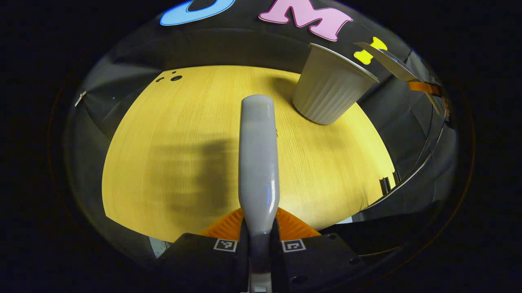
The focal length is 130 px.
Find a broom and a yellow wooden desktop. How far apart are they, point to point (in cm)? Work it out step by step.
Broom: at (258, 162), depth ≈ 10.8 cm
Yellow wooden desktop: at (163, 138), depth ≈ 24.4 cm
Difference in the image plane ≈ 23.0 cm
Depth difference = 24.4 - 10.8 = 13.6 cm
Total distance = sqrt(difference in the image plane^2 + depth difference^2) = sqrt(23.0^2 + 13.6^2) = 26.7 cm
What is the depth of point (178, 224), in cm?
16.6
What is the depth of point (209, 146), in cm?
25.7
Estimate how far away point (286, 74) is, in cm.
49.3
